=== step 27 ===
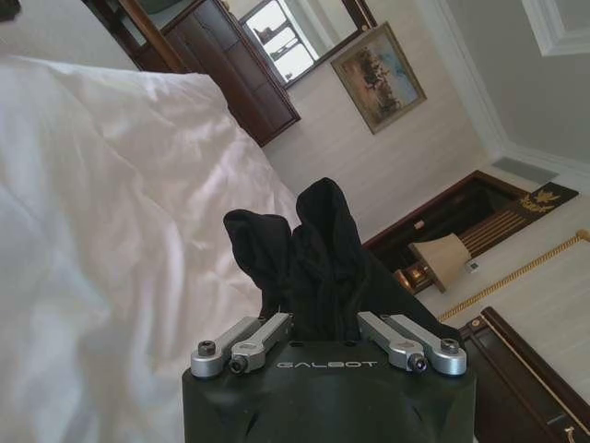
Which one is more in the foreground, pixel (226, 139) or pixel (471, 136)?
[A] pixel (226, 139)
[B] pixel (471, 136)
A
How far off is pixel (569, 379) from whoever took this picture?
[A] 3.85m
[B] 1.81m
B
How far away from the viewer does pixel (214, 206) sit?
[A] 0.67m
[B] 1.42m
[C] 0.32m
A
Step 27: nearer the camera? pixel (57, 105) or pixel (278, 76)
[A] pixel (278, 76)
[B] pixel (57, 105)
B
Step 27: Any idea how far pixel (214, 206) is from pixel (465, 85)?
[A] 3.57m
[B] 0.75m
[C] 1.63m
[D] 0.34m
A
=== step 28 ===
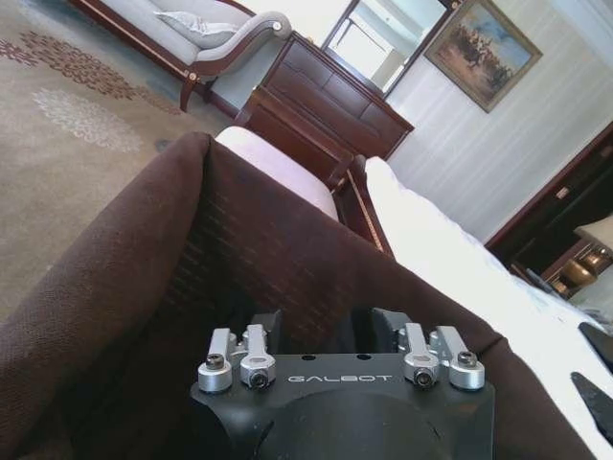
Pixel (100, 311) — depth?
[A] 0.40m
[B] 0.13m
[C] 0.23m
B
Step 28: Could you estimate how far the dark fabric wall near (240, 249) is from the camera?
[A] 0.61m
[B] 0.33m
B
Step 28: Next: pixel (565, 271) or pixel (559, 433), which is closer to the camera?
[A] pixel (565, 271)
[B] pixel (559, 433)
B
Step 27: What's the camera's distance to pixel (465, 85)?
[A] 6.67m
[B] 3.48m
B
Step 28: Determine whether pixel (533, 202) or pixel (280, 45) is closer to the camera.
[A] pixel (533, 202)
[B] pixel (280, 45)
B
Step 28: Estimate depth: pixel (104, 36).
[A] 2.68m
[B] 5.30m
A
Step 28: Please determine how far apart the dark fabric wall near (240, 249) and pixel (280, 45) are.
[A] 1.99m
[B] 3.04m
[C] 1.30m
B
